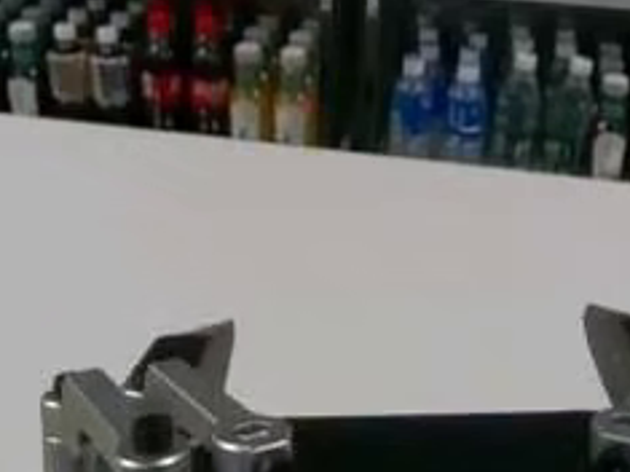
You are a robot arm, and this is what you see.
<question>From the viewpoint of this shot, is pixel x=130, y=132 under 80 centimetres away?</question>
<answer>Yes.</answer>
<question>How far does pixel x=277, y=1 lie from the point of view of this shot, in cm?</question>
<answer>147.2 centimetres.</answer>
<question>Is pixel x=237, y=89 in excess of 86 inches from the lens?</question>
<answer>No.</answer>
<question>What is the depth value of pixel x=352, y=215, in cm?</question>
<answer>50.1 centimetres.</answer>
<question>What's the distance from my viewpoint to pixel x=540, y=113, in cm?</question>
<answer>130.5 centimetres.</answer>
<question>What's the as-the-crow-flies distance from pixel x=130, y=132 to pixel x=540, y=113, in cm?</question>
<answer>86.9 centimetres.</answer>
